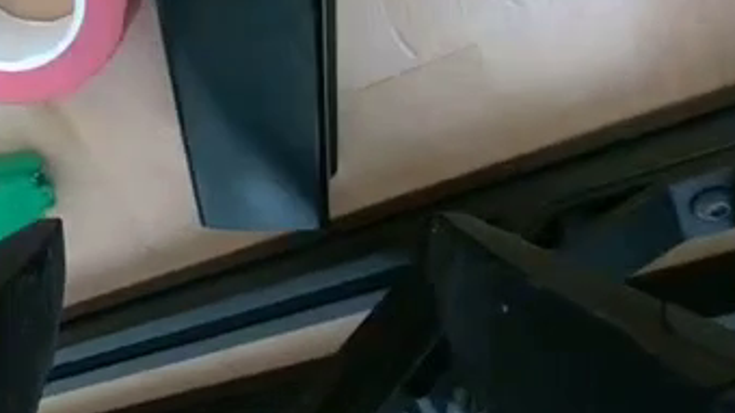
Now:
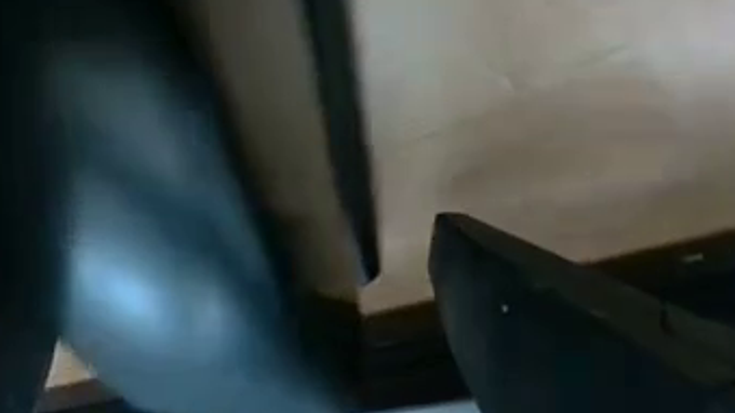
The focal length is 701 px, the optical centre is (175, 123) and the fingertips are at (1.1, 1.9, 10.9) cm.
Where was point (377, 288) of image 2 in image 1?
[336, 197]
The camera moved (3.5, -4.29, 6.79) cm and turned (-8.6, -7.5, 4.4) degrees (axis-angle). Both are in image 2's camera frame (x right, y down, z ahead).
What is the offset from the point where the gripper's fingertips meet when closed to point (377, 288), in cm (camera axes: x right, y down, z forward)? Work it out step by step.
In image 1: (336, 197)
Lens distortion: small
Corrected for the turn = (336, 197) rotated by (8.6, 7.5, -4.4) degrees = (437, 76)
Parallax in y = 76 - 288 = -212 px
Pixels from centre = 76 - 123 = -47 px
Depth = (focal length * move down - pixels from centre * move ahead) / parallax = (701 * (-4.29) - (-47) * 6.79) / (-212) = (-3007.29 - (-319.13)) / (-212) = -2688.16 / (-212) = 12.7 cm
Right of the camera = (x - centre x) * depth / focal length = (377 - 175) * 12.7 / 701 = 3.7 cm
Down from the camera = (y - centre y) * depth / focal length = (288 - 123) * 12.7 / 701 = 3.0 cm
Offset = (right, down, depth) - fingertips = (3.7, 3.0, 12.7) - (1.1, 1.9, 10.9) = (2.6, 1.1, 1.8) cm
If I closed now, would that point be between the fingertips? maybe
